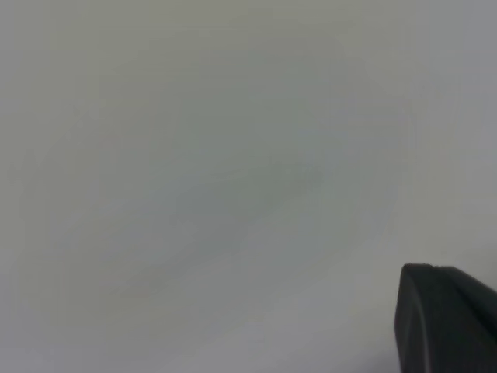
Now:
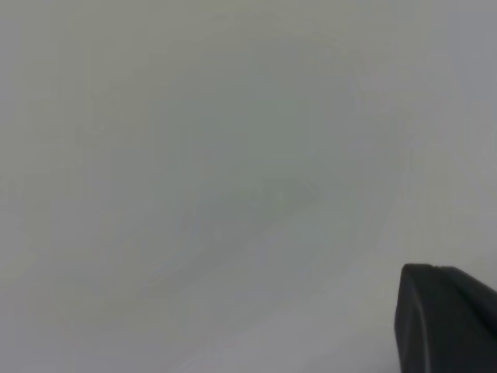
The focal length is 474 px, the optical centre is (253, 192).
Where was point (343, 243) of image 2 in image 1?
[349, 229]
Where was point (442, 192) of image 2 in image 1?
[447, 180]
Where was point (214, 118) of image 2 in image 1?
[225, 105]
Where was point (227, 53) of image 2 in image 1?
[238, 40]
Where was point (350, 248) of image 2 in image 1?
[355, 233]
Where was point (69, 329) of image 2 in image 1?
[83, 307]
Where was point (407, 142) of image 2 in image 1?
[413, 130]
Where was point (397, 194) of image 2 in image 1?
[403, 181]
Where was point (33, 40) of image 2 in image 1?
[50, 26]
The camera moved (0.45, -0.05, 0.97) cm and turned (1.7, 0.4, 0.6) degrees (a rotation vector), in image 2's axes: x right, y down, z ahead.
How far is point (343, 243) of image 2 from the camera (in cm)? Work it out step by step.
Same point in image 1: (349, 229)
Lens distortion: small
Without the rotation = (349, 229) rotated by (-1.7, -0.4, -0.6) degrees = (346, 242)
Parallax in x = 346 - 343 = 3 px, too small to triangulate
Estimated depth: about 46.5 cm
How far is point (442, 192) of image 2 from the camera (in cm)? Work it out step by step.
Same point in image 1: (447, 180)
Lens distortion: small
Without the rotation = (447, 180) rotated by (-1.7, -0.4, -0.6) degrees = (443, 192)
Parallax in x = 443 - 442 = 1 px, too small to triangulate
Estimated depth: about 49.3 cm
